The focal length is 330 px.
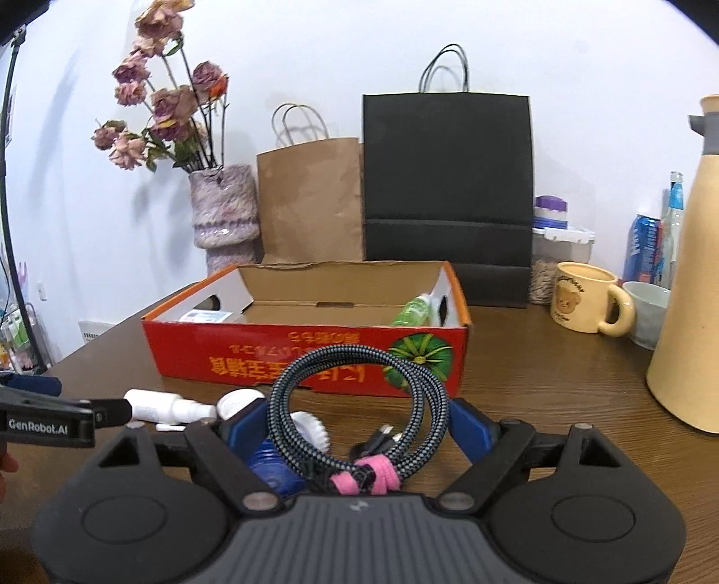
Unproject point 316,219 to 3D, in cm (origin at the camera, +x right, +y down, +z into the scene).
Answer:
(-7.7, -17.9, 54.6)

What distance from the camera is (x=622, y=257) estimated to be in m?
0.496

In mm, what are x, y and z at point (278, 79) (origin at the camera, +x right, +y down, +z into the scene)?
(-164, -483, 514)

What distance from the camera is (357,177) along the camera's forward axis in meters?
0.517

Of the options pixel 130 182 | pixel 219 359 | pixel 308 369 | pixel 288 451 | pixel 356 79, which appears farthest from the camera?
pixel 130 182

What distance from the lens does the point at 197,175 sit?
500mm

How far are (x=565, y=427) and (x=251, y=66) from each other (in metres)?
0.784

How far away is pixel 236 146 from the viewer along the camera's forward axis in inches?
23.21

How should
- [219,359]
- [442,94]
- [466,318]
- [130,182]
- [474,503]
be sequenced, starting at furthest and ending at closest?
[130,182] > [442,94] > [219,359] > [466,318] > [474,503]

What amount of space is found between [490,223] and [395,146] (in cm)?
17.8

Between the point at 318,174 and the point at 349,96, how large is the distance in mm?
170

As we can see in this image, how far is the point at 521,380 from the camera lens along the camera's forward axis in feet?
0.988

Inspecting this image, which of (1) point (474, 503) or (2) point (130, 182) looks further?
(2) point (130, 182)

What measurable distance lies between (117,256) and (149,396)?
81.9 centimetres

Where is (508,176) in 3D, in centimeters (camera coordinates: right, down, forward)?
(20.8, -20.9, 40.6)

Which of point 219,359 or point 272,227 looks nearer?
point 219,359

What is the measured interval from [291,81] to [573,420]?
0.695m

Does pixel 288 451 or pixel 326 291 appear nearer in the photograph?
pixel 288 451

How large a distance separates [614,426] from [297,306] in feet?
1.479

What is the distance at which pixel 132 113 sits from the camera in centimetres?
59.5

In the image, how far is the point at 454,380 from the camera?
0.896ft

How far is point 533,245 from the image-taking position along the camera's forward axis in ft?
1.469

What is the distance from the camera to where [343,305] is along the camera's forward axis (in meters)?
0.506
